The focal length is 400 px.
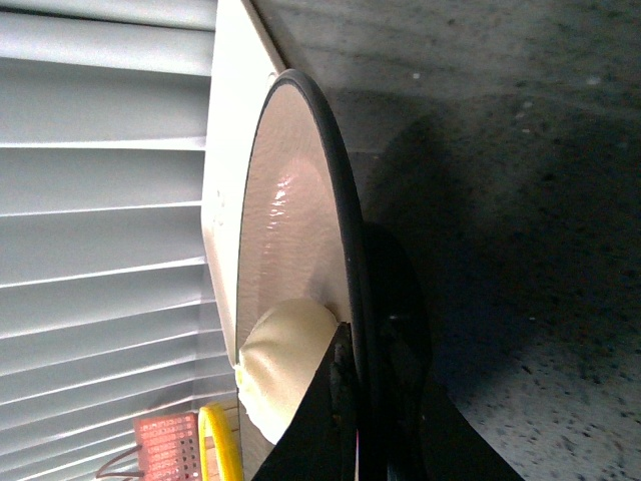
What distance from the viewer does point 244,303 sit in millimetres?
273

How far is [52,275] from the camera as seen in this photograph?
2.109ft

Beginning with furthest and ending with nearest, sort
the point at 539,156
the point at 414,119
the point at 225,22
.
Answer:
the point at 225,22 > the point at 414,119 > the point at 539,156

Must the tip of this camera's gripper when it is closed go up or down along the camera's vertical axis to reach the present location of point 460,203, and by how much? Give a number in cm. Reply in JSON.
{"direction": "up", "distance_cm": 3.7}

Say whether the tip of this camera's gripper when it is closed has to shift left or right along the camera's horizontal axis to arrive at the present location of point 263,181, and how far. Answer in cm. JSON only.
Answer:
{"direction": "left", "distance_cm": 3.9}

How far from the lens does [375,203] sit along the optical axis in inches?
7.72

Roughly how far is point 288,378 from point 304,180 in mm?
90

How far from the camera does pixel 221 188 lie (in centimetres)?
54.4

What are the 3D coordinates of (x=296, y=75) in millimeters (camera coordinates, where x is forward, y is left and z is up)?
(125, 8, 53)

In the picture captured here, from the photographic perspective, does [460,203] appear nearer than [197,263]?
Yes

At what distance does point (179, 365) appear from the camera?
3.571 feet

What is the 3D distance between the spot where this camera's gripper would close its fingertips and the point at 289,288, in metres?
0.13

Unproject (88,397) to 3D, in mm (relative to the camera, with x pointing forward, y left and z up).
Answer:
(1021, 600, -393)

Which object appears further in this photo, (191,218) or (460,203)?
(191,218)

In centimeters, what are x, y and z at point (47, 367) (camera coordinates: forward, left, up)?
(84.8, 58.7, -26.2)

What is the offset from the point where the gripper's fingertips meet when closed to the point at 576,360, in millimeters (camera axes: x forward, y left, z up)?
(8, -62, -9)

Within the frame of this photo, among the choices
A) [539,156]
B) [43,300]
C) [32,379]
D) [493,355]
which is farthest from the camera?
[32,379]

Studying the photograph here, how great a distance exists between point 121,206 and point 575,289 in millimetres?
611

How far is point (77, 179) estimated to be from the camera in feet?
1.82

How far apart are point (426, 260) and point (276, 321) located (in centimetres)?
6.8

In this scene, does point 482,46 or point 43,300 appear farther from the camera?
point 43,300

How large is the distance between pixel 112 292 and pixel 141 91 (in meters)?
0.42

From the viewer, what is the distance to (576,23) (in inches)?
3.95

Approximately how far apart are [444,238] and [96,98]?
496 mm

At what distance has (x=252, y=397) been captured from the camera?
0.527 ft

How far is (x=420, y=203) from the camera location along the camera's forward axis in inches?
6.48

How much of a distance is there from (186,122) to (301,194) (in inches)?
16.03
